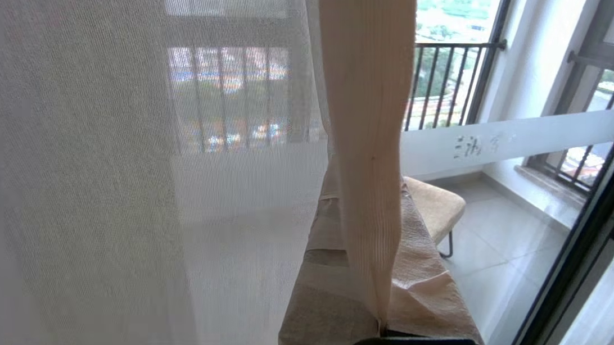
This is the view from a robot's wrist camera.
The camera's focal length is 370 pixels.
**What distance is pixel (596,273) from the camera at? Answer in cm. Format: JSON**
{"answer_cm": 81.6}

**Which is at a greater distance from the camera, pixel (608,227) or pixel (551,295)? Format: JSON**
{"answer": "pixel (551,295)"}

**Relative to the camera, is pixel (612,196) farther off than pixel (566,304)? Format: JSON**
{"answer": false}

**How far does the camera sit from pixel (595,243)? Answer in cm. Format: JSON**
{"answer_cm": 78.3}

